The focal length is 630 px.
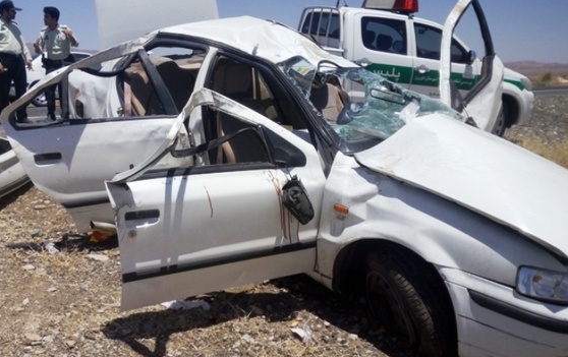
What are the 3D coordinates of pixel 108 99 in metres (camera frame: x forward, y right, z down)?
(4.66, -1.31, -0.59)

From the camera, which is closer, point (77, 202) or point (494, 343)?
point (494, 343)

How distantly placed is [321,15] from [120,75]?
5.57m

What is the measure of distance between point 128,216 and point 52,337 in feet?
2.78

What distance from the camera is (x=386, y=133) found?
12.3 feet

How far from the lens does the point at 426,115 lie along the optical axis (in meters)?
3.89

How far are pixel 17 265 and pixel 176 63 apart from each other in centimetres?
187

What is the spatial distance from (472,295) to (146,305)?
5.39 ft

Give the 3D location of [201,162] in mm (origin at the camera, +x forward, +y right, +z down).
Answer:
(3733, -495, -97)

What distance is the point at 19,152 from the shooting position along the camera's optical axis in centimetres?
414

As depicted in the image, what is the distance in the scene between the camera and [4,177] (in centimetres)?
554

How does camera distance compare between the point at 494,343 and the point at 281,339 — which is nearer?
the point at 494,343

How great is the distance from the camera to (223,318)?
11.9 feet

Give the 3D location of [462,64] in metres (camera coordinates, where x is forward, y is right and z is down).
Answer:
(9.16, 2.61, -1.67)

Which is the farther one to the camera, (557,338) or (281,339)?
(281,339)

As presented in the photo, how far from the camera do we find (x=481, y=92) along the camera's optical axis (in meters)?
4.87

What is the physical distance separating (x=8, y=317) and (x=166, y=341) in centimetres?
95

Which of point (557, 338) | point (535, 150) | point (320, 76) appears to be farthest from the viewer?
point (535, 150)

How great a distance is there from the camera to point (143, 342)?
3.37m

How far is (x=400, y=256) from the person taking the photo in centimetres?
325

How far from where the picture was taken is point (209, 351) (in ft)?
10.9

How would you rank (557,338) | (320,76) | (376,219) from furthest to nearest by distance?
1. (320,76)
2. (376,219)
3. (557,338)

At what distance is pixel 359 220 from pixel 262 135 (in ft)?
2.48
